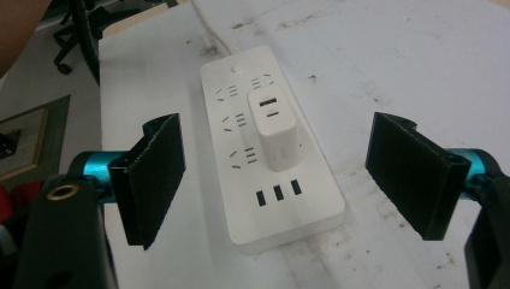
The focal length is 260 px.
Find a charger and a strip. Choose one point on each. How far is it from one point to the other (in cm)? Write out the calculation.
Charger: at (273, 128), depth ≈ 17.6 cm
Strip: at (301, 205), depth ≈ 18.9 cm
Offset across the image ≈ 5.9 cm
Depth offset = 18.9 − 17.6 = 1.3 cm
Straight-line distance = √(offset across the image² + depth offset²) = √(5.9² + 1.3²) = 6.0 cm
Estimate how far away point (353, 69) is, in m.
0.300
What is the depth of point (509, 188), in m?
0.068
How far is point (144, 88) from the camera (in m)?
0.356
